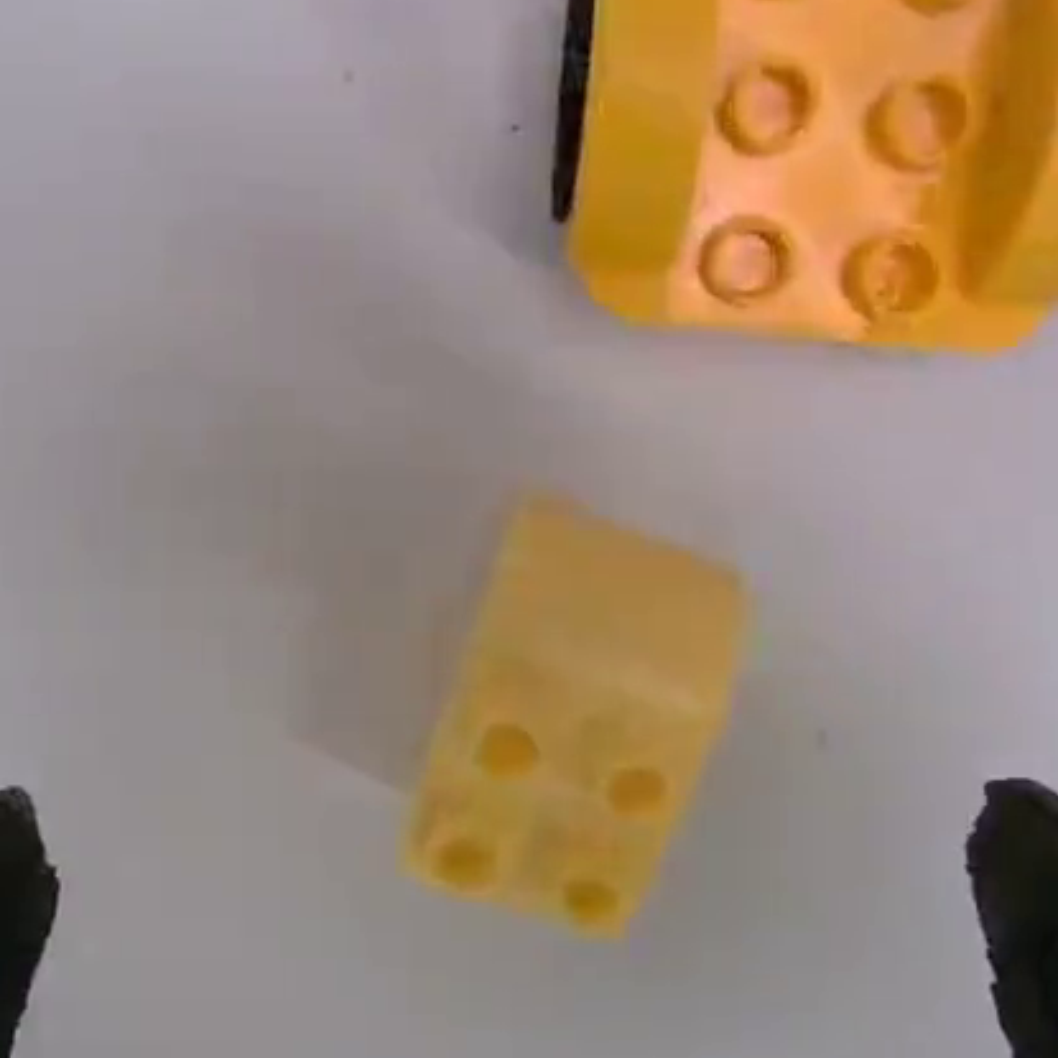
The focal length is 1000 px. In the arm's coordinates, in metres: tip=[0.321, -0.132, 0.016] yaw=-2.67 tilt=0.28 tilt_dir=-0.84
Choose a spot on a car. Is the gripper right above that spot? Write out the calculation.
Car: at (857, 141)
Where the gripper would land: (527, 734)
Gap right in the image ≈ 0.035 m
Gap up in the image ≈ 0.066 m
Image right, in the arm's axes = (cos(yaw), sin(yaw)) = (cos(-2.67), sin(-2.67)) = (-0.891, -0.454)
Image up, in the arm's axes = (-sin(yaw), cos(yaw)) = (0.454, -0.891)
Move = gap right × image right + gap up × image up = 0.035 × (-0.891, -0.454) + 0.066 × (0.454, -0.891) = (-0.001, -0.075) m
New position = tip + move = (0.321, -0.132) + (-0.001, -0.075) = (0.320, -0.207) m
Distance to move = √((-0.001)² + (-0.075)²) = 0.075 m
Lined up (within 0.02 m)? 0.075 ≥ 0.02, so no
